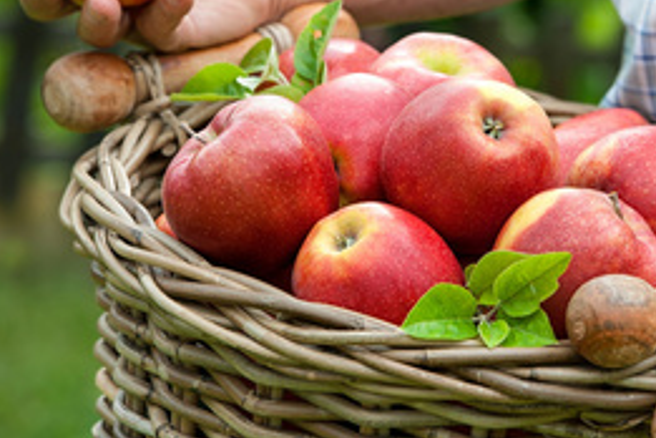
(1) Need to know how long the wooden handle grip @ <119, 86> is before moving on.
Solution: I'd guess 0.16 m.
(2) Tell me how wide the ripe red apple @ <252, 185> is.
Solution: Best guess: 0.08 m.
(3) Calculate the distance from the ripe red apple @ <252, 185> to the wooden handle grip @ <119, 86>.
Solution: Just about 0.16 m.
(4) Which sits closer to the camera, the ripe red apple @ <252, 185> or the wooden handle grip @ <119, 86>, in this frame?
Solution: The ripe red apple is closer.
